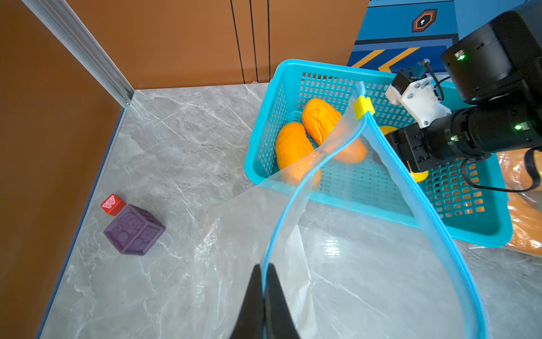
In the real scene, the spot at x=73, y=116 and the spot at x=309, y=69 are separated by 50.9 cm, point to point.
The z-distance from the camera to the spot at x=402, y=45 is 45.8 cm.
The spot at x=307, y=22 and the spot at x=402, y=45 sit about 24.7 cm from each other.
